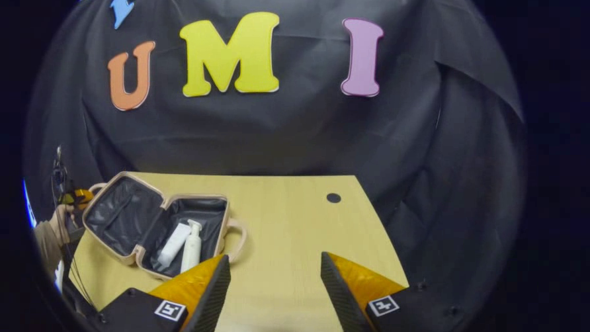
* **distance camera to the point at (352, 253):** 564mm
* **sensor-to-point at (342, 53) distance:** 638mm
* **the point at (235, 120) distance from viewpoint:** 737mm
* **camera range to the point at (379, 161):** 900mm
